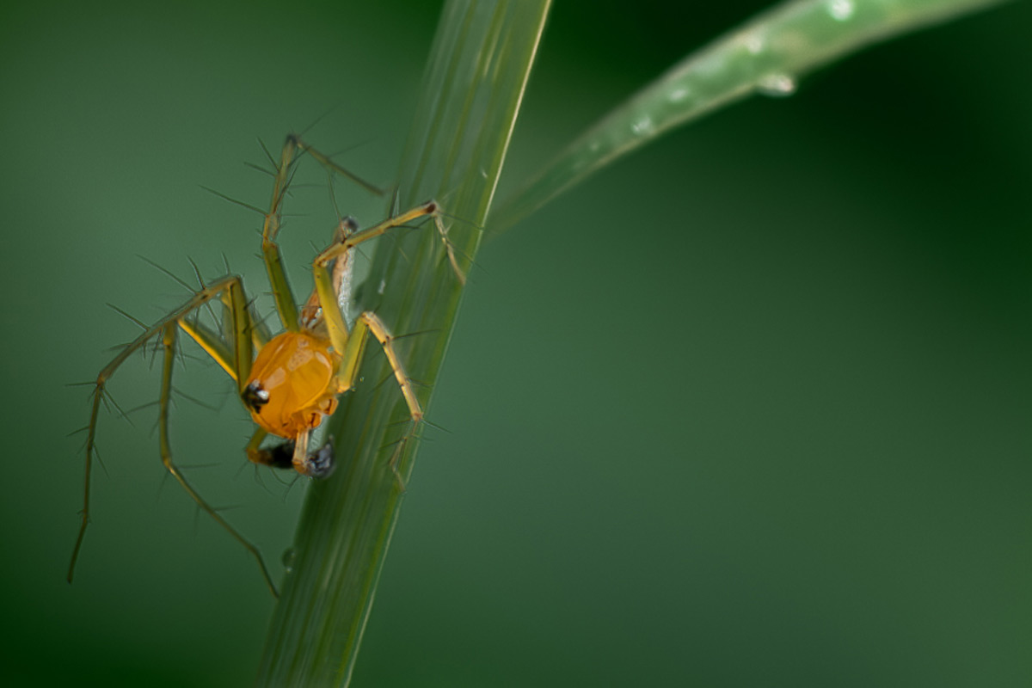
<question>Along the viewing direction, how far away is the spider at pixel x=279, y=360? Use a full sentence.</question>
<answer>Looking through the camera, the spider at pixel x=279, y=360 is about 3.0 centimeters away.</answer>
